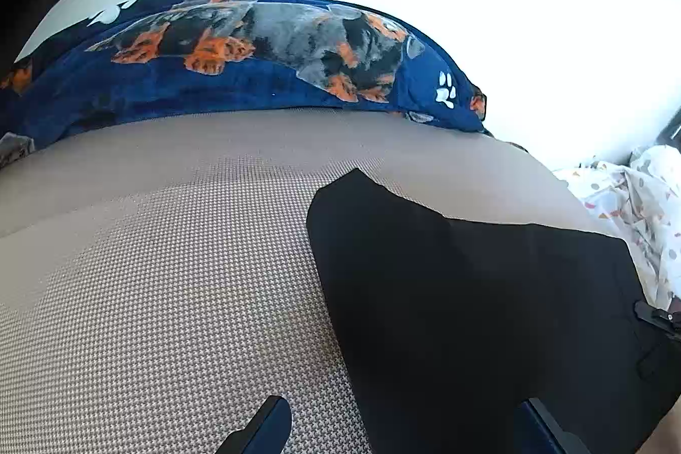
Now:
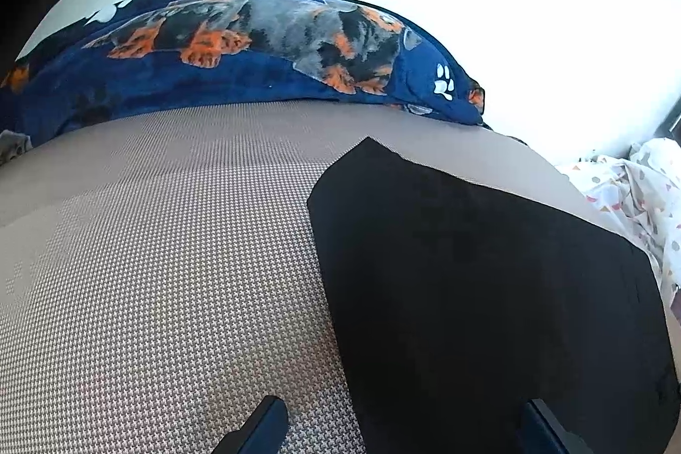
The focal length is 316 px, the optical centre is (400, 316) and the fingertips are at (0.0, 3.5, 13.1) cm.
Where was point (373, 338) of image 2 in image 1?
[372, 349]
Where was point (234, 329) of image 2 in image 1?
[237, 335]
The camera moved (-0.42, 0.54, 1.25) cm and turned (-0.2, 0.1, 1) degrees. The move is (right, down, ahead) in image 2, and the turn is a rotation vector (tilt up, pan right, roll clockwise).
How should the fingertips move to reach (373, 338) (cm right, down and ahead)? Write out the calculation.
Match in image 1: (372, 349)
Lens distortion: small
Corrected for the turn = (372, 349) rotated by (0.2, -0.1, -1) degrees = (372, 348)
Shift in y = 348 - 338 = 10 px
Pixels from centre = 348 - 316 = 32 px
Depth = (focal length * move down - pixels from centre * move ahead) / shift = (316 * 0.54 - 32 * 1.25) / 10 = (170.64 - 40) / 10 = 130.64 / 10 = 13.1 cm
Right of the camera = (x - centre x) * depth / focal length = (373 - 400) * 13.1 / 316 = -1.1 cm
Down from the camera = (y - centre y) * depth / focal length = (338 - 316) * 13.1 / 316 = 0.9 cm
Offset = (right, down, depth) - fingertips = (-1.1, 0.9, 13.1) - (0.0, 3.5, 13.1) = (-1.1, -2.6, 0.0) cm
Between the fingers? no
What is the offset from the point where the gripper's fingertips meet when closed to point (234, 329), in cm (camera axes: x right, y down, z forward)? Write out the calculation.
Match in image 1: (237, 335)
Lens distortion: too large to triangulate
Estimated depth ≈ 13.5 cm
Right of the camera ≈ -7.9 cm
Down from the camera ≈ 0.6 cm
Offset = (right, down, depth) - fingertips = (-7.9, 0.6, 13.5) - (0.0, 3.5, 13.1) = (-7.9, -2.9, 0.4) cm
Between the fingers? no
